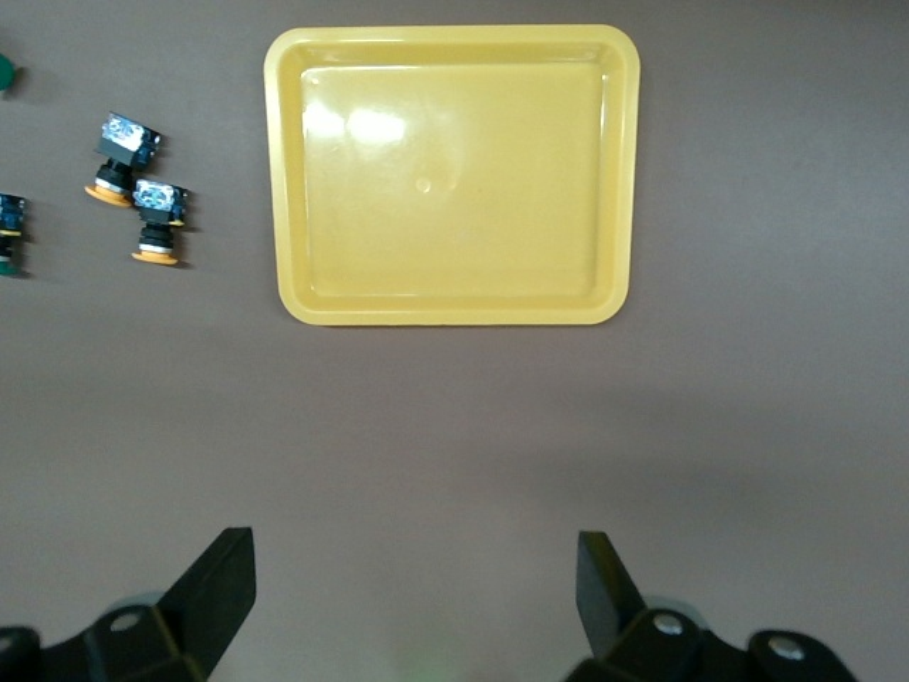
Q: Not the length, the width: how wide is the yellow tray? [cm] A rough figure will do. Number only.
A: 34
Q: In the actual world, the yellow tray seen at (455, 34) is how far from the yellow buttons seen at (121, 157)? [cm] A rough figure will do. Number only.
A: 33
